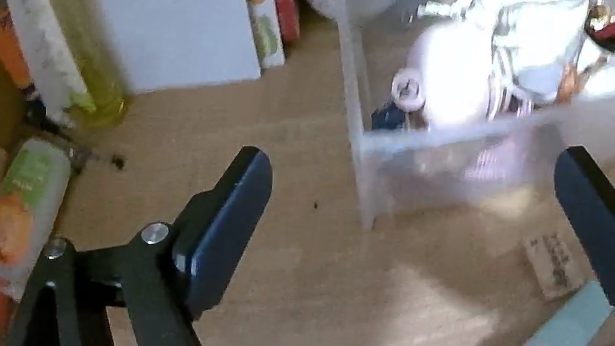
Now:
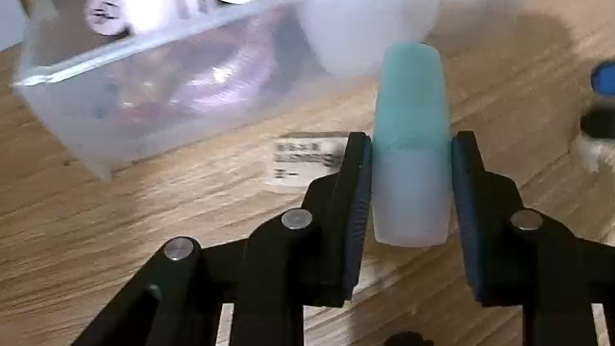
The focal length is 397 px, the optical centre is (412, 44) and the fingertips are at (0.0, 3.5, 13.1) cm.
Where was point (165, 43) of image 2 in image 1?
[485, 135]
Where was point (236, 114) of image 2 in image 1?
[488, 187]
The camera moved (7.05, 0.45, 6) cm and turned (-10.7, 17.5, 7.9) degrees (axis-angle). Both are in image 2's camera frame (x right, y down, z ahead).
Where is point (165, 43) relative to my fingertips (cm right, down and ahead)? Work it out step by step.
Same point in image 1: (485, 135)
Lens distortion: too large to triangulate
Estimated depth ~ 11.7 cm
Right of the camera ~ -8.5 cm
Down from the camera ~ 0.0 cm
From the fingertips = (right, down, depth) - fingertips = (-8.5, 0.0, 11.7) - (0.0, 3.5, 13.1) = (-8.5, -3.5, -1.4) cm
Between the fingers? no
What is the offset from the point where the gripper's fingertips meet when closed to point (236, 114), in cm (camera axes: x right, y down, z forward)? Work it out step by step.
Same point in image 1: (488, 187)
Lens distortion: too large to triangulate
Estimated depth ~ 17.0 cm
Right of the camera ~ -8.2 cm
Down from the camera ~ 3.3 cm
From the fingertips = (right, down, depth) - fingertips = (-8.2, 3.3, 17.0) - (0.0, 3.5, 13.1) = (-8.2, -0.2, 3.9) cm
Between the fingers? no
